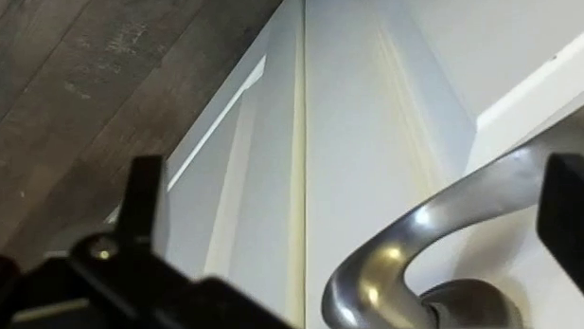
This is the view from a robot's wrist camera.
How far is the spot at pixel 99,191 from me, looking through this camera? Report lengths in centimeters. Estimated at 129.7 cm.
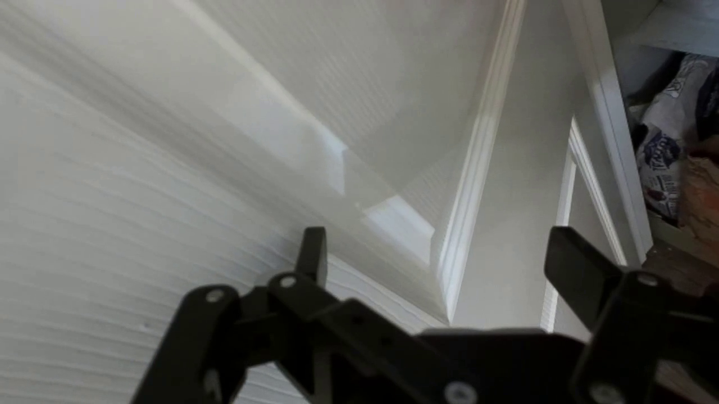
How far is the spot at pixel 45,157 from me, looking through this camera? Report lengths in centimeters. Estimated at 10.9 cm.
